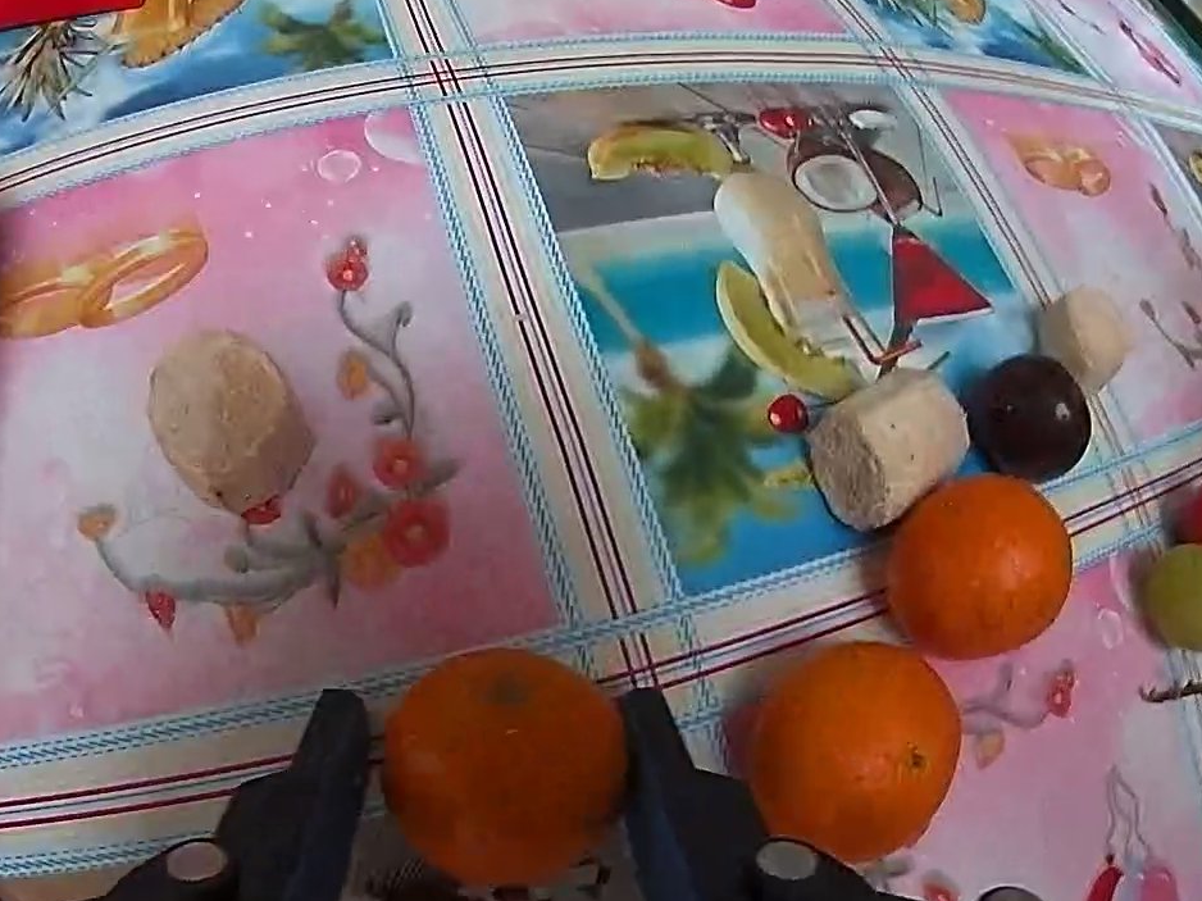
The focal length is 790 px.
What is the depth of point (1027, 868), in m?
0.121
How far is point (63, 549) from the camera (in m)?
0.133
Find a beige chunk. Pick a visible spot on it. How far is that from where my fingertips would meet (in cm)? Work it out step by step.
Where the fingertips would meet: at (487, 712), depth ≈ 13.1 cm
Beige chunk: at (232, 432), depth ≈ 12.1 cm
Forward = object depth - fingertip depth = 12.1 - 13.1 = -1.0 cm
Right of the fingertips ≈ -4.1 cm
Down from the fingertips ≈ -4.7 cm
Distance = sqrt(forward^2 + right^2 + down^2) = sqrt((-1.0)^2 + (-4.1)^2 + (-4.7)^2) = 6.3 cm
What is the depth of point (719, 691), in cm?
13.3
